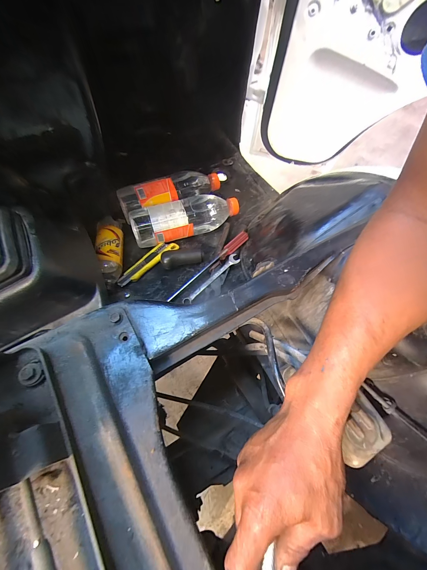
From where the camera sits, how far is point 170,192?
0.566 metres

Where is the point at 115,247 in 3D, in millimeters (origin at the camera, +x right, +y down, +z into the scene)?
(-206, -79, 515)

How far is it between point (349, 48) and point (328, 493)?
781mm

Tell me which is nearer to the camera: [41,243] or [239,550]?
[239,550]

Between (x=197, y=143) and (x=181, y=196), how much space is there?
0.363 m

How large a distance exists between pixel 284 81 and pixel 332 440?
0.755 m

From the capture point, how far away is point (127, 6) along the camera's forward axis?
0.420 metres

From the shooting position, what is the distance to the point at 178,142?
2.591 feet

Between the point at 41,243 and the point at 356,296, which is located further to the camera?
the point at 41,243

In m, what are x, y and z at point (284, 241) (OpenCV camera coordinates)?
(0.125, -0.078, 0.438)

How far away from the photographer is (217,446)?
49.0 cm

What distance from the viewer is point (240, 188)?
0.676m

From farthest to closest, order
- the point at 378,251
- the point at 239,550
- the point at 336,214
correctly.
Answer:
the point at 336,214 → the point at 378,251 → the point at 239,550

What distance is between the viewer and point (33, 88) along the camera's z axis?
40.1cm

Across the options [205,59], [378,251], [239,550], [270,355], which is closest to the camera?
[239,550]

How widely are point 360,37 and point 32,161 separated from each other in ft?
2.296

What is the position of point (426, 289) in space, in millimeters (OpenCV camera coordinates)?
(199, 4, 231)

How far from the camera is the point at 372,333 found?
227 mm

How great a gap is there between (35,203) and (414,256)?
1.838 ft

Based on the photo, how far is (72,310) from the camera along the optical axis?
0.387 m

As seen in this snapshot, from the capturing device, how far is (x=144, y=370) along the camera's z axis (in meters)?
0.242

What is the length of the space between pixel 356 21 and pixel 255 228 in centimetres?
45.0

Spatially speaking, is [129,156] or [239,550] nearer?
[239,550]
